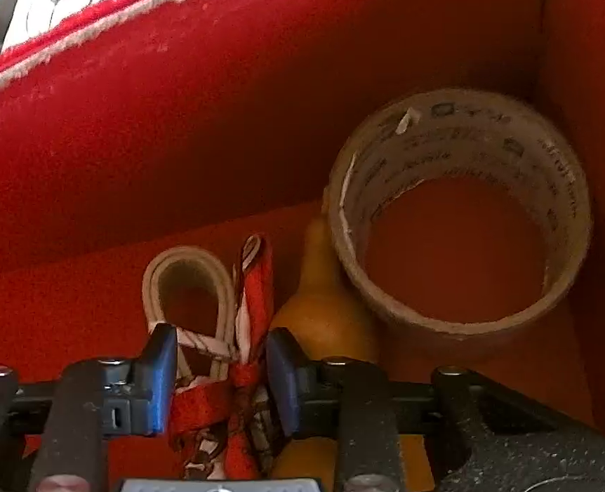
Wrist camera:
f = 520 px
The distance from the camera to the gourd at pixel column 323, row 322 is 17.0 cm.
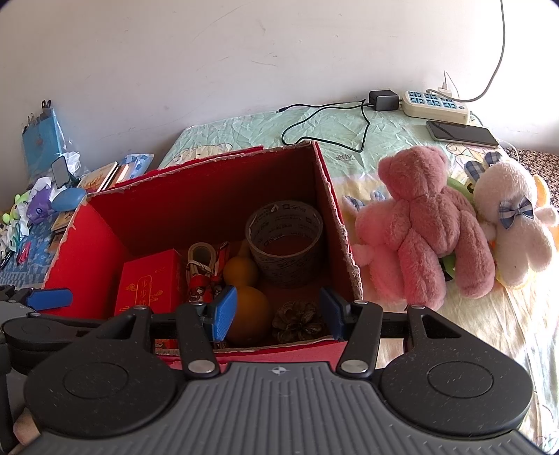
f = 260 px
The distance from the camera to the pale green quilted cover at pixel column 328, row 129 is 49.9 cm.
